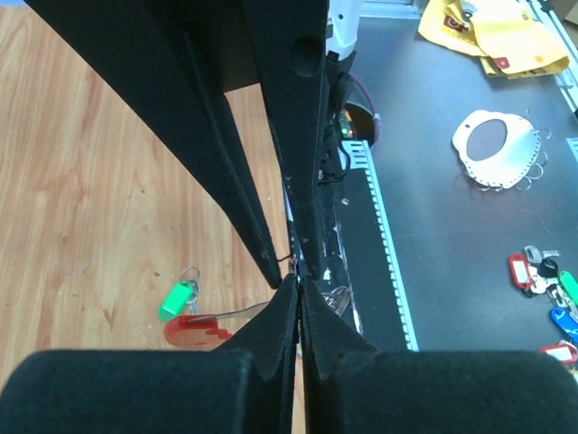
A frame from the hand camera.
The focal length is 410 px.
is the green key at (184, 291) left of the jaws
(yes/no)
Yes
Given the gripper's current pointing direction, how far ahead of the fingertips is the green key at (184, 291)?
Approx. 6.0in
